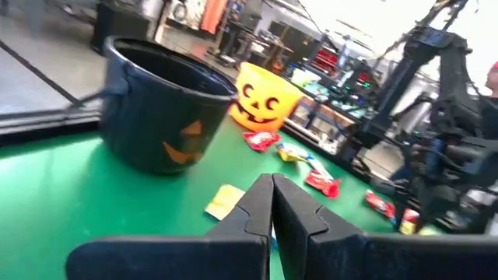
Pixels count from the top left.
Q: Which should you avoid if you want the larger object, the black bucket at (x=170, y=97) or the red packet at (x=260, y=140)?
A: the red packet
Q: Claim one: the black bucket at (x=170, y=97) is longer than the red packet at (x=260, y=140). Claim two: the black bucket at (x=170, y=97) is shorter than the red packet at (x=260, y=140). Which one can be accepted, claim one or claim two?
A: claim one
